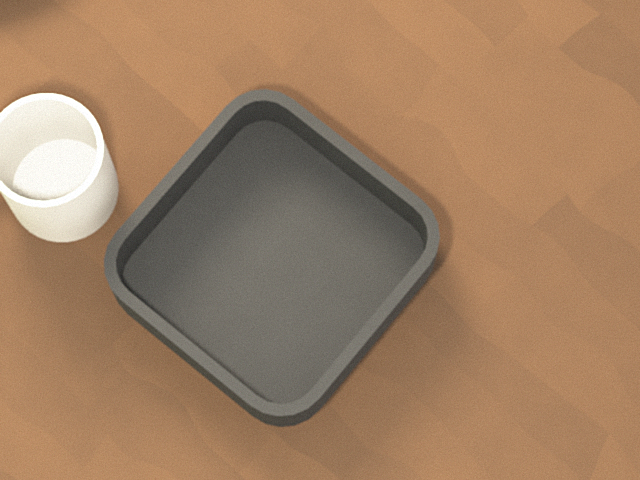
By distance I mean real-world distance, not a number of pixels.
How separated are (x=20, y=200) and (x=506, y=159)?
30.5 cm

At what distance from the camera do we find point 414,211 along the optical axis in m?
1.125

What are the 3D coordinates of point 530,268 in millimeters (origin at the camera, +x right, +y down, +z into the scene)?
(130, 18, 1154)

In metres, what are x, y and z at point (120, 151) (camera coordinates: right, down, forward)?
(-0.125, -0.055, 1.173)

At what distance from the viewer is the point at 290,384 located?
113.4cm

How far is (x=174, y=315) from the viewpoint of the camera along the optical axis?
114.5 cm

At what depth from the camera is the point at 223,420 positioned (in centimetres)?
113.2

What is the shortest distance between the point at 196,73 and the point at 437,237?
0.194m

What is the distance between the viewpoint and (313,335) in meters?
1.141

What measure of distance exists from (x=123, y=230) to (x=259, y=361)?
115 millimetres

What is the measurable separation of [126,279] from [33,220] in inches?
2.83

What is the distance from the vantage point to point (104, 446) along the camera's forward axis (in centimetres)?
112.8

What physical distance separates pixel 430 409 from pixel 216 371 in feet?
0.443

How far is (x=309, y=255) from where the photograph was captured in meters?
1.154

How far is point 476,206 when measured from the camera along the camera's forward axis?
1164mm

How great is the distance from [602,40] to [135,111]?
29.9 centimetres

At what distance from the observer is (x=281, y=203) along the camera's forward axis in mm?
1162

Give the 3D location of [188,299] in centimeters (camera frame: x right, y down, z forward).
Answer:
(-8.0, 3.6, 114.7)
